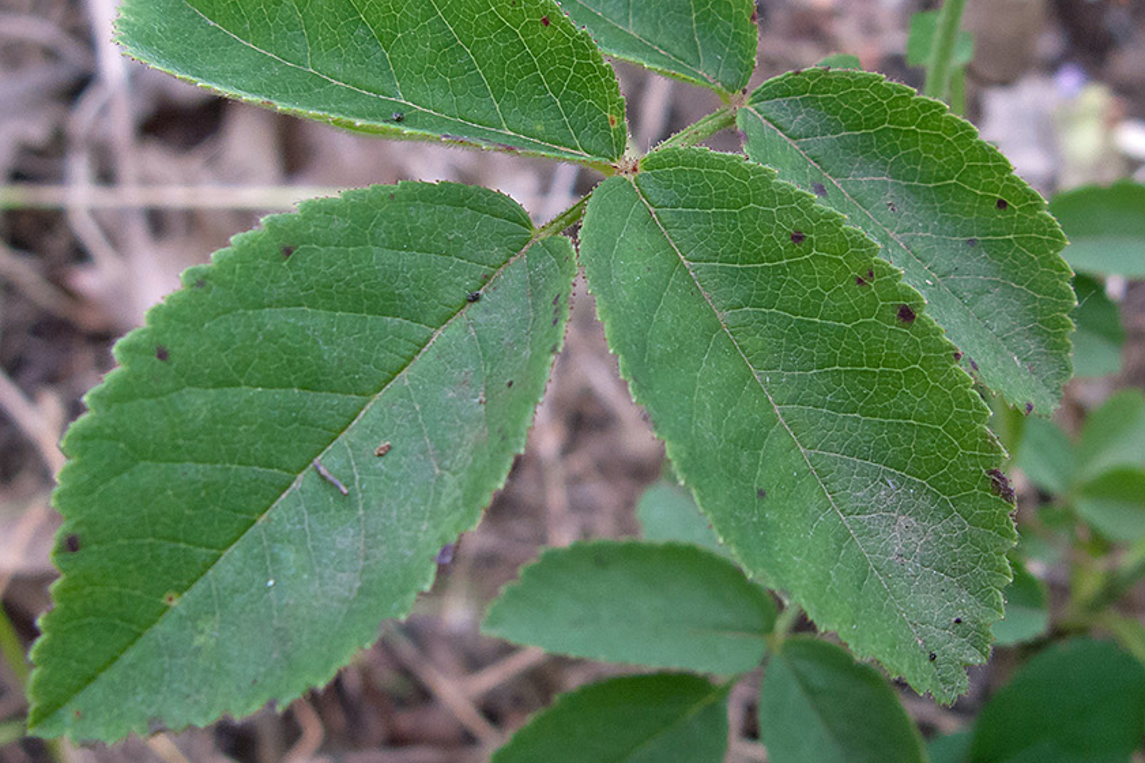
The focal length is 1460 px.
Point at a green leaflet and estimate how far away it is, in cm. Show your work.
Location: (293, 455)
Endpoints: (42, 733), (511, 205)
Size in pixels = sqrt((511 - 42)^2 + (733 - 205)^2) = 706 px
True size: about 3.9 cm
Distance = focal length * true size / size in pixels = 1460 * 3.9 / 706 = 8.1 cm
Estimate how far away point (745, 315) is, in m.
0.084
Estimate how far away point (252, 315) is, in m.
0.081
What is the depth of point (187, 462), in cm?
8.0
